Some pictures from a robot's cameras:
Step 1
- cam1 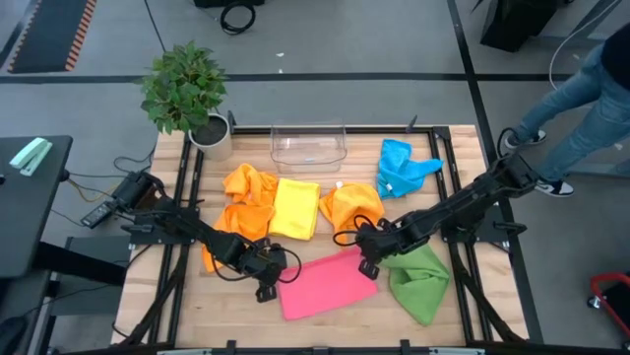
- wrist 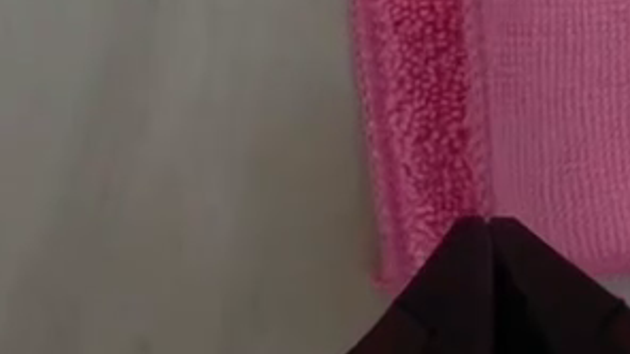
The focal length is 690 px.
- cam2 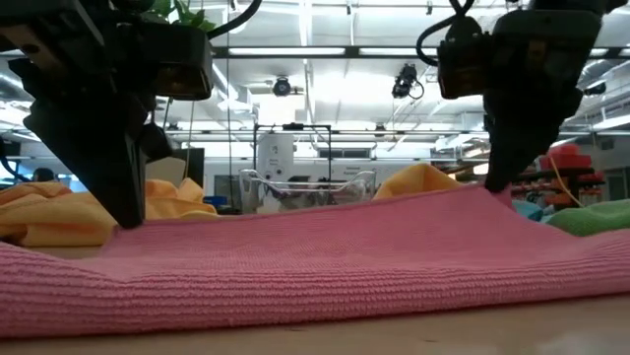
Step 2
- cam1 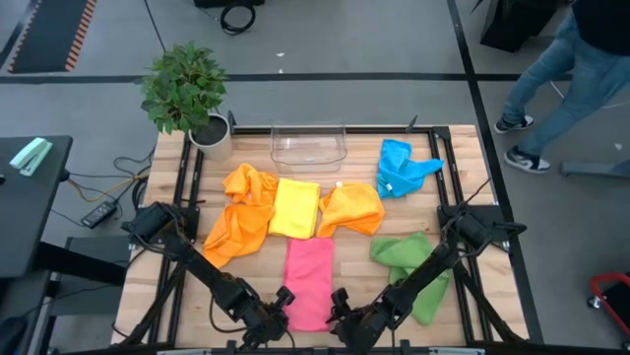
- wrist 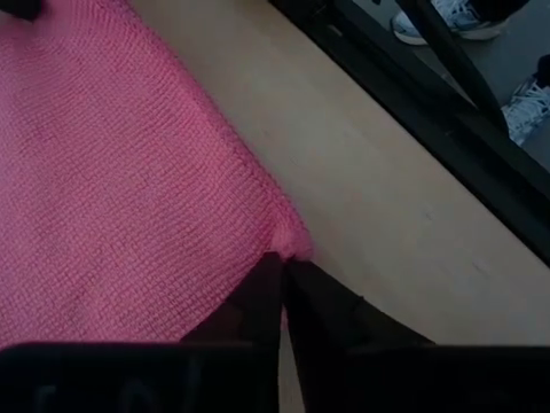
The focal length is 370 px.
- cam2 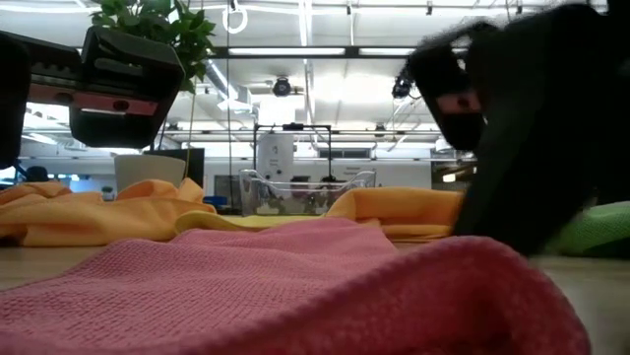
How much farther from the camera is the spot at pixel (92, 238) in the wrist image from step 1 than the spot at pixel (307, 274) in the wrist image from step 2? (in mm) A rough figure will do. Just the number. 36
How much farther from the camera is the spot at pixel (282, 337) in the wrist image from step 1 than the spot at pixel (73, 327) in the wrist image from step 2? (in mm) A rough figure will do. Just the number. 20
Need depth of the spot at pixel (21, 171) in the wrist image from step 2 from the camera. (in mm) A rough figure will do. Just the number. 119
